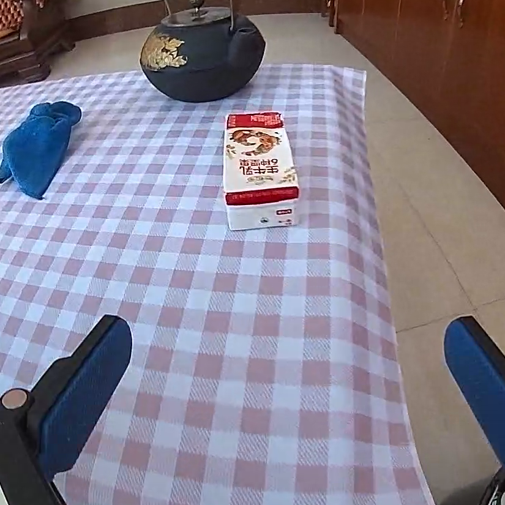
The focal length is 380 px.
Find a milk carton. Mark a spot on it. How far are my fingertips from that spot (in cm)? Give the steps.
Where the fingertips would meet: at (290, 313), depth: about 12.9 cm
Milk carton: at (260, 172), depth: about 26.0 cm
Ahead = object depth - fingertip depth = 26.0 - 12.9 = 13.1 cm
Right of the fingertips: about -2.0 cm
Down from the fingertips: about -6.2 cm
Distance = sqrt(ahead^2 + right^2 + down^2) = sqrt(13.1^2 + (-2.0)^2 + (-6.2)^2) = 14.6 cm
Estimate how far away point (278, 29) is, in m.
2.15
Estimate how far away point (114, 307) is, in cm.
21.6
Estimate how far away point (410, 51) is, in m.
1.31
